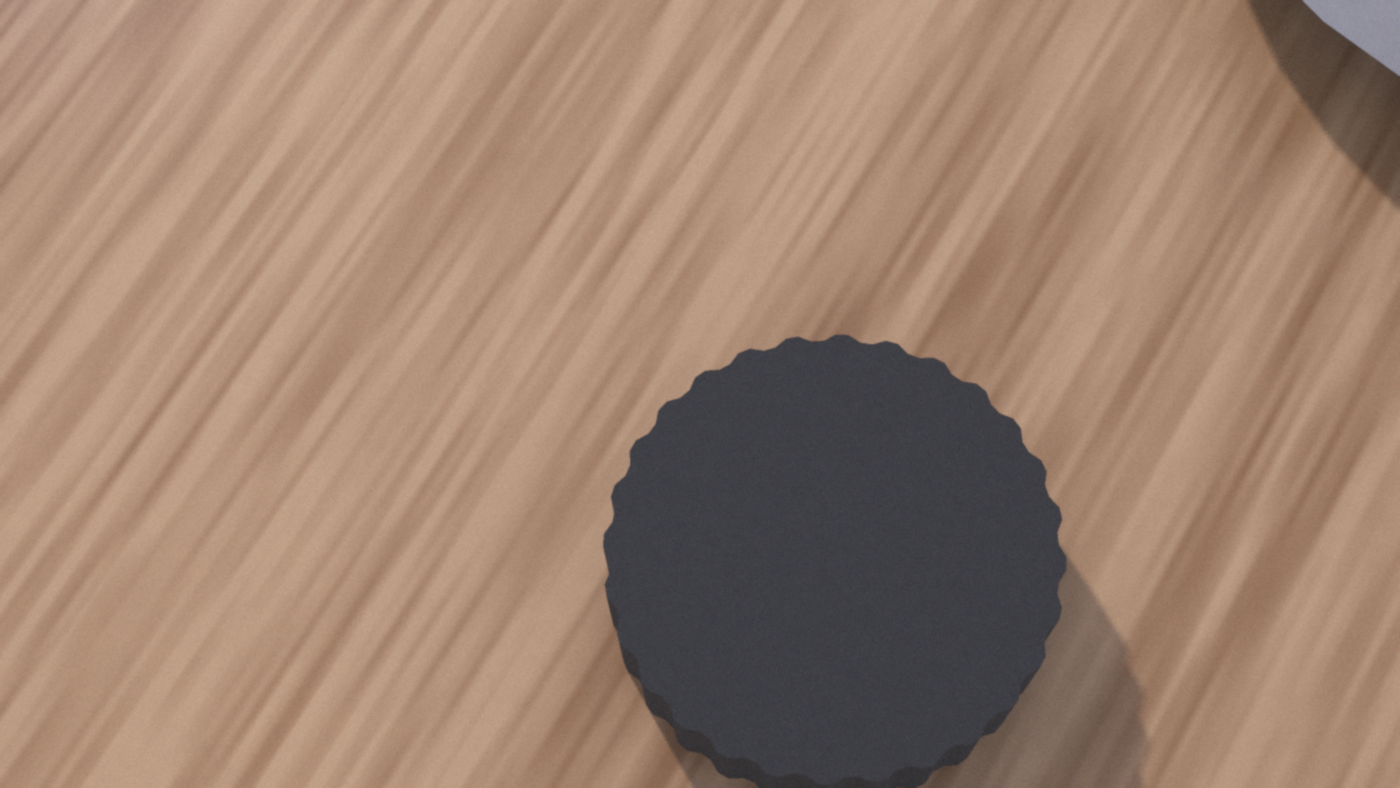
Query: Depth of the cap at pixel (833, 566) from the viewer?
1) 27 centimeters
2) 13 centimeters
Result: 1) 27 centimeters
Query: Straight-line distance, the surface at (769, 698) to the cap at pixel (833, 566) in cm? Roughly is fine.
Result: 2 centimeters.
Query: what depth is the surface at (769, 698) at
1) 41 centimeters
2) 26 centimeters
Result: 2) 26 centimeters
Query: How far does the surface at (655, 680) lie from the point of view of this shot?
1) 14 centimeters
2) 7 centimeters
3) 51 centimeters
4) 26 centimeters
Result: 4) 26 centimeters
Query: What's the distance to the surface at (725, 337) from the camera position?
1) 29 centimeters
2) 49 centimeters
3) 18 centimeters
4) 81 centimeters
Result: 1) 29 centimeters
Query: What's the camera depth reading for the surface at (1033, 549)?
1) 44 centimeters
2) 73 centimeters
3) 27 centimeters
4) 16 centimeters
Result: 3) 27 centimeters
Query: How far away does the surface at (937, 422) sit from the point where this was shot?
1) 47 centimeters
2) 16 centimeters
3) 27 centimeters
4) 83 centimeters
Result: 3) 27 centimeters
